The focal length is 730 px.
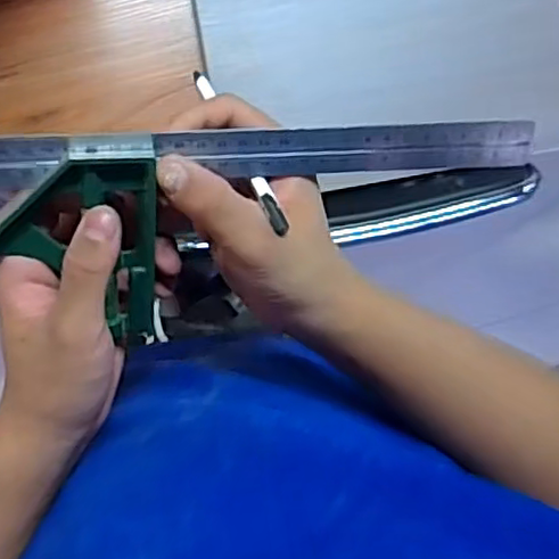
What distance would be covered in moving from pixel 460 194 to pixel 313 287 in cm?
49.9

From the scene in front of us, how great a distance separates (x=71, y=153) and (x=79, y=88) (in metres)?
0.47

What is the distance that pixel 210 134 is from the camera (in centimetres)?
33.3

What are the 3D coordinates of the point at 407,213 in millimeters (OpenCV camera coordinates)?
(138, -77, 820)

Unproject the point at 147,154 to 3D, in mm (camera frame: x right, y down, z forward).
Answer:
(-61, -58, 327)

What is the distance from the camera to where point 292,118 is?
0.80 metres

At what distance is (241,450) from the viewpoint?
0.34 metres

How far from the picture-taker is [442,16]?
0.80 meters

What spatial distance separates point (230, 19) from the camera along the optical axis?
75.4 cm

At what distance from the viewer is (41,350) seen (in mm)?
332

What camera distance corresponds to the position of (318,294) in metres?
0.36

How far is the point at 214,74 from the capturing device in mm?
760

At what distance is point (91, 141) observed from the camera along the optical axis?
12.60 inches

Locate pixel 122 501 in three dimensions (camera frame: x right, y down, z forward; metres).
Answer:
(-0.073, 0.099, 0.343)
